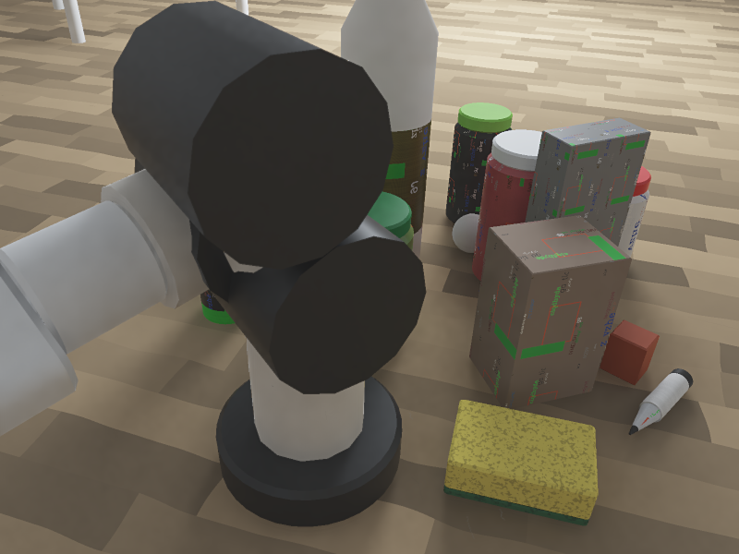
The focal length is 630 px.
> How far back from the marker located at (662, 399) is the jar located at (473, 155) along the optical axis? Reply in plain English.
Around 19.6 cm deeper.
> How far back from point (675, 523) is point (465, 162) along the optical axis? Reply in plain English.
Around 27.6 cm deeper.
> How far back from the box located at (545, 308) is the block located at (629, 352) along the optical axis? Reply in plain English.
Around 6.8 cm deeper.
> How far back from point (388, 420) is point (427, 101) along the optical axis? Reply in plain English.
Around 13.4 cm deeper.
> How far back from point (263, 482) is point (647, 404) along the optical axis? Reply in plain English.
Around 9.2 cm deeper.
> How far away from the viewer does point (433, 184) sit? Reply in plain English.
The camera is 84.0 cm from point (433, 184).
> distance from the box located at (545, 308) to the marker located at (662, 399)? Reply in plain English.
approx 13.2 cm
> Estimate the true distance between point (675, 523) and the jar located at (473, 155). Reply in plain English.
It's about 40.9 cm.
